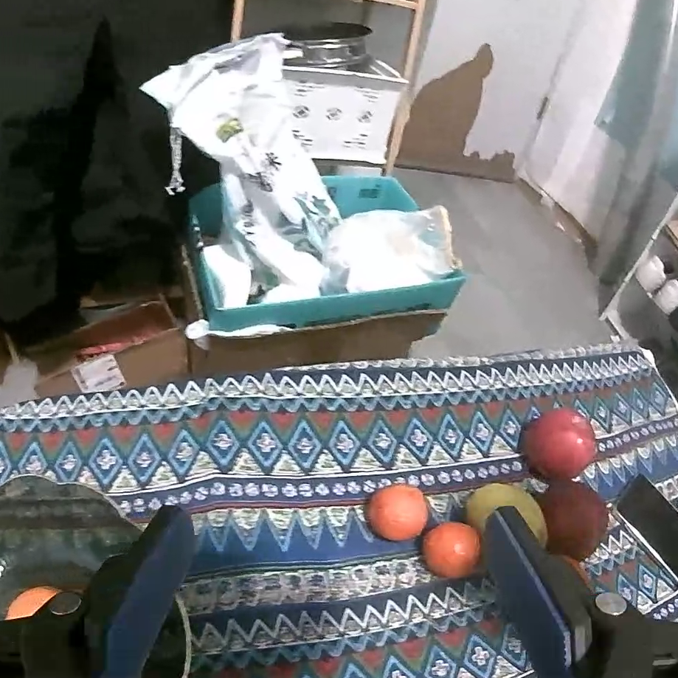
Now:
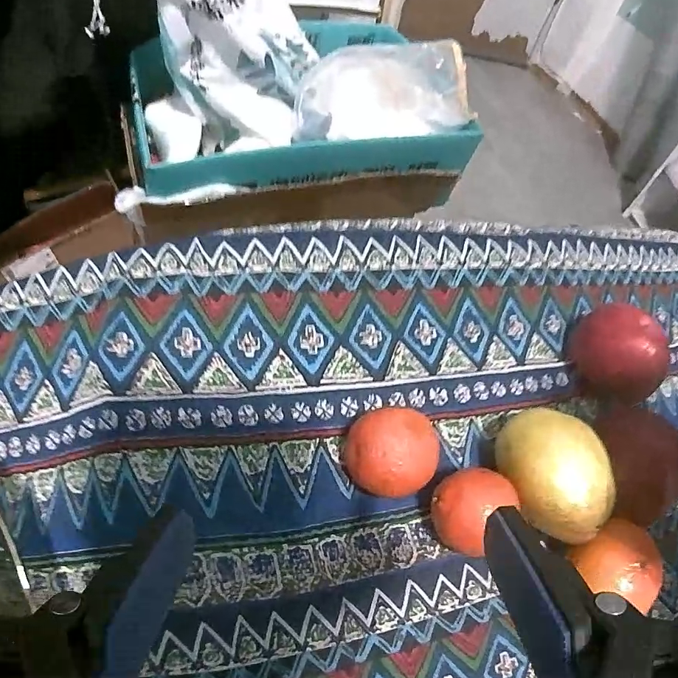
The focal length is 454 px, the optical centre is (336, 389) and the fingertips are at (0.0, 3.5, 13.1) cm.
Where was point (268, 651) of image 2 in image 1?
[321, 635]
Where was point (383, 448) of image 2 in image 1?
[391, 510]
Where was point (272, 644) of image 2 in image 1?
[323, 631]
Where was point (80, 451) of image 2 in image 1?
[197, 508]
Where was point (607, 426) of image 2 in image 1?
[548, 498]
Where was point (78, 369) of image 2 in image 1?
[190, 456]
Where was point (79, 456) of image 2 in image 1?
[195, 511]
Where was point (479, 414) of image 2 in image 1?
[456, 491]
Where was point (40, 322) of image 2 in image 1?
[157, 421]
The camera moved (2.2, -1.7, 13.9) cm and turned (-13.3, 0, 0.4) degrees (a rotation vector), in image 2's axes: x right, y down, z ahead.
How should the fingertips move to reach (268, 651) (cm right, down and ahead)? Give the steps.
In image 1: (321, 635)
Lens distortion: large, but it mostly cancels out here
Without the rotation = (321, 635) rotated by (13.3, 0, -0.4) degrees = (324, 512)
Shift in y = 512 - 651 = -139 px
Pixels from centre = 512 - 389 = 123 px
Depth = (focal length * move down - pixels from centre * move ahead) / shift = (454 * (-1.7) - 123 * 13.9) / (-139) = (-771.8 - 1709.7) / (-139) = -2481.5 / (-139) = 17.9 cm
Right of the camera: about -3.0 cm
Down from the camera: about 11.9 cm
Offset = (right, down, depth) - fingertips = (-3.0, 11.9, 17.9) - (0.0, 3.5, 13.1) = (-3.0, 8.4, 4.8) cm
Between the fingers? no
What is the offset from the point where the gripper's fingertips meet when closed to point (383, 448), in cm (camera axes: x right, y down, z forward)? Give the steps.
In image 1: (391, 510)
Lens distortion: too large to triangulate
Depth: about 20.6 cm
Right of the camera = (x - centre x) * depth / focal length = (383 - 336) * 20.6 / 454 = 2.1 cm
Down from the camera = (y - centre y) * depth / focal length = (448 - 389) * 20.6 / 454 = 2.7 cm
Offset = (right, down, depth) - fingertips = (2.1, 2.7, 20.6) - (0.0, 3.5, 13.1) = (2.1, -0.8, 7.5) cm
Between the fingers? no
